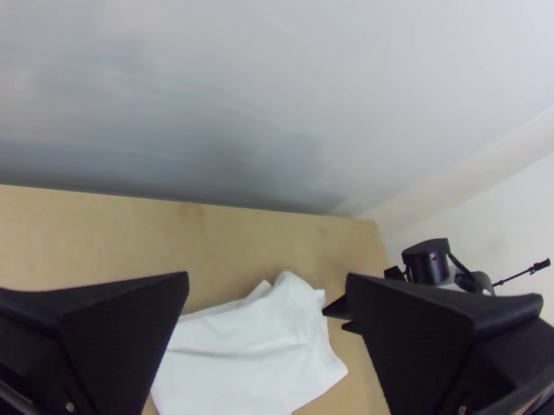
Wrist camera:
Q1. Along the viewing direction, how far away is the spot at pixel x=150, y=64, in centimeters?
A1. The z-distance from the camera to the spot at pixel x=150, y=64 is 27.2 centimeters.

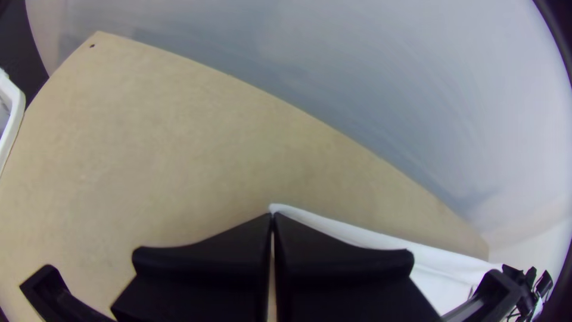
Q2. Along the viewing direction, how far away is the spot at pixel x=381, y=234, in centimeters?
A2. The z-distance from the camera to the spot at pixel x=381, y=234 is 17.9 centimeters.

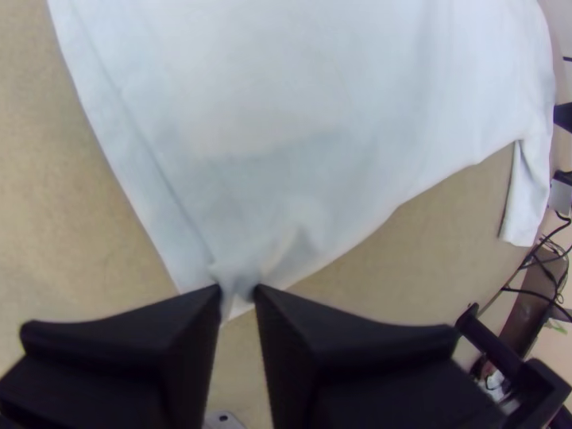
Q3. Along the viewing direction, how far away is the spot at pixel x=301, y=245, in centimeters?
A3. The z-distance from the camera to the spot at pixel x=301, y=245 is 15.0 centimeters.

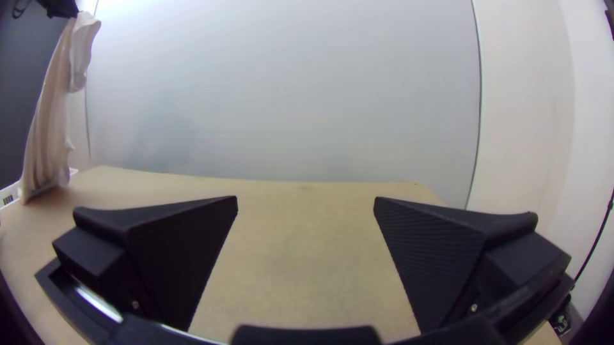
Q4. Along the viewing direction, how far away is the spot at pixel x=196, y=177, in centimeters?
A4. The z-distance from the camera to the spot at pixel x=196, y=177 is 56.8 centimeters.

